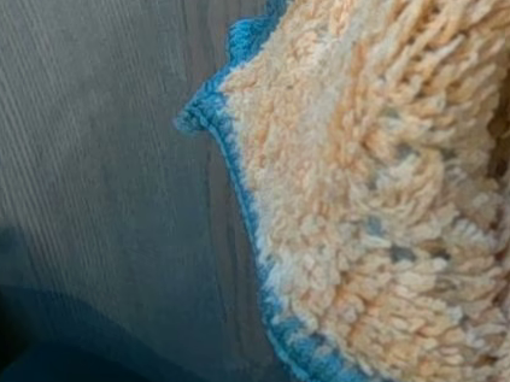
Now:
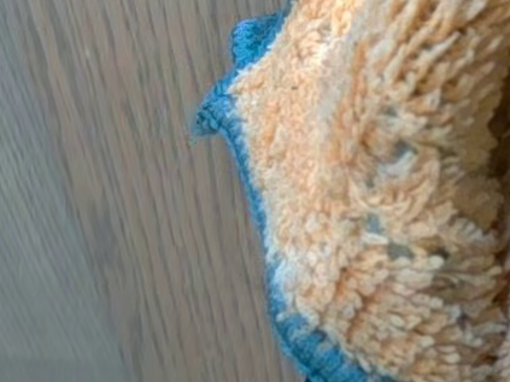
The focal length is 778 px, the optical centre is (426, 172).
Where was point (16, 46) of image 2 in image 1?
out of view
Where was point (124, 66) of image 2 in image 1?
out of view
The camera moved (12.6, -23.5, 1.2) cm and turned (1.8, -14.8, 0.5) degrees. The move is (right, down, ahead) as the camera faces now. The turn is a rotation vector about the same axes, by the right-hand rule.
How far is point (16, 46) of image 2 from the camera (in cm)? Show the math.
Match in image 1: out of view, so can't triangulate
Depth by eye ≈ 33.1 cm
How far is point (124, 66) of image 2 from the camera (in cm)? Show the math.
Match in image 1: out of view, so can't triangulate
Depth by eye ≈ 32.1 cm
